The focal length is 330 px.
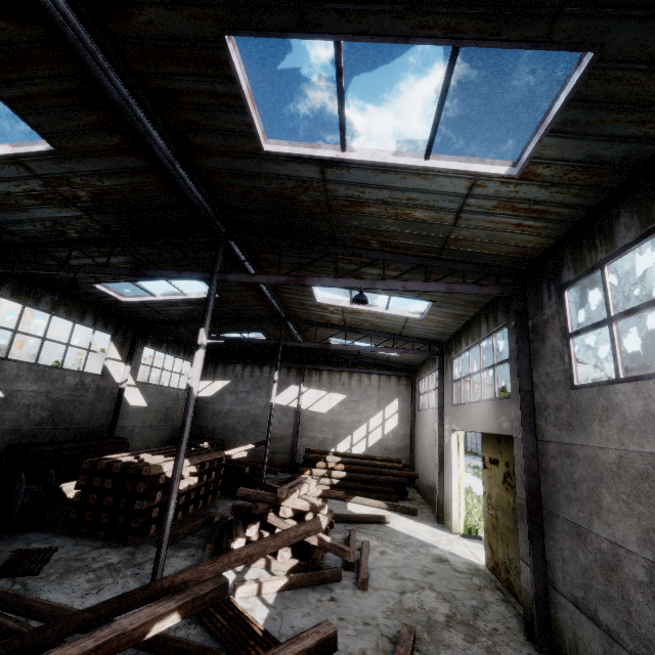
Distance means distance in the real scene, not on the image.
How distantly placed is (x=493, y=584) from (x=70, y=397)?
16631mm

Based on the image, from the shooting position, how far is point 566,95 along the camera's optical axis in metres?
4.07

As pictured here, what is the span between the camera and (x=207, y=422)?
23703 mm

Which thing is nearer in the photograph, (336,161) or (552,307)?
(336,161)

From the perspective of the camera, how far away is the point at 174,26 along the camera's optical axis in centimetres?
422

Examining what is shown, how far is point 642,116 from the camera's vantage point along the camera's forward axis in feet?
13.7

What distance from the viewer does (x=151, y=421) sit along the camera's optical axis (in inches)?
766

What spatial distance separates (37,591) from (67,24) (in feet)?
32.6

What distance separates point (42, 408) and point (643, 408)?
17.5m

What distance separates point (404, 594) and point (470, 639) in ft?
5.80

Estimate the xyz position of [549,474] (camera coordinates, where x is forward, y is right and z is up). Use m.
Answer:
(6.61, 4.47, -2.96)

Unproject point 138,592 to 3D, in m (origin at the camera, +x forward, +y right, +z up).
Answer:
(4.42, -2.55, -3.57)

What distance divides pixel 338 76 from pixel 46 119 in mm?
5312

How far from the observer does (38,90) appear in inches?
209

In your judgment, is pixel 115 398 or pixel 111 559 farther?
pixel 115 398

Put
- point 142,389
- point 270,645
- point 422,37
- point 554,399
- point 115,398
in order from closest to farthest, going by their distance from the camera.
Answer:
point 422,37 → point 270,645 → point 554,399 → point 115,398 → point 142,389

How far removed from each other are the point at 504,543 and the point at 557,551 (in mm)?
3086

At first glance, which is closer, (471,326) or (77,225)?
(77,225)

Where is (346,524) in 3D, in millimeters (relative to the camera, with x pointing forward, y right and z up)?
(12641, 731, -7604)

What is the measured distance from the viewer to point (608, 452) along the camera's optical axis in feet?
16.7

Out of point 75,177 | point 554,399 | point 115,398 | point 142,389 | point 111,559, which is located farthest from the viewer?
point 142,389

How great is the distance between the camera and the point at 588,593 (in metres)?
5.31

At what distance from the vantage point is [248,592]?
7.15 meters
